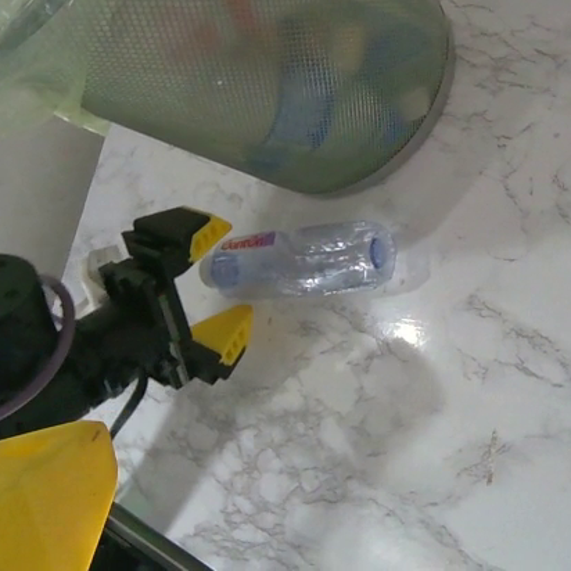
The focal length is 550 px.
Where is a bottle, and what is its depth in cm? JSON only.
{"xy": [302, 259], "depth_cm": 42.5}
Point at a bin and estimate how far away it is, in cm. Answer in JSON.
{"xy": [269, 45], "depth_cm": 29.4}
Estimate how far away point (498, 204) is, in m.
0.40
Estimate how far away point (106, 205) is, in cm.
67.6
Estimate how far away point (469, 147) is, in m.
0.42
